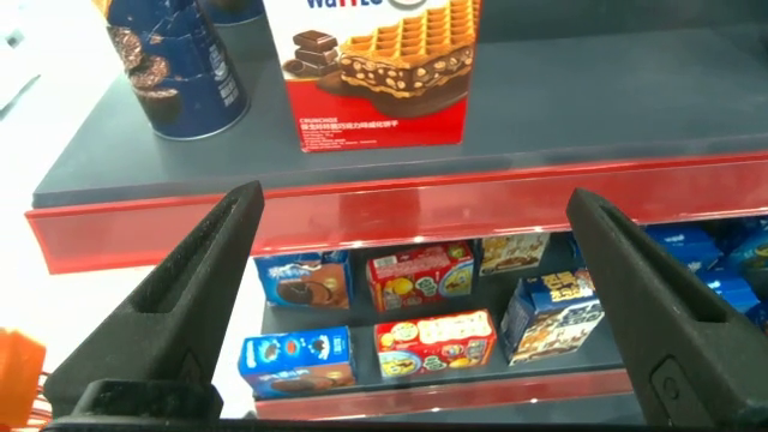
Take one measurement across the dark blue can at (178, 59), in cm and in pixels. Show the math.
True size: about 5.6 cm
Endpoints: (131, 82), (221, 40)
Apparent size = sqrt((221 - 131)^2 + (82 - 40)^2) = 99 px
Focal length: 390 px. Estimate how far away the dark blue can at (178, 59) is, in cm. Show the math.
Depth = focal length * true size / apparent size = 390 * 5.6 / 99 = 22.1 cm
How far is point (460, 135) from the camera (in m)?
0.224
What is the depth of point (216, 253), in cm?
9.4
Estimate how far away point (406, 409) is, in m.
0.541
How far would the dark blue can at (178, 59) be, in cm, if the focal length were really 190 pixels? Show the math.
Depth = focal length * true size / apparent size = 190 * 5.6 / 99 = 10.7 cm
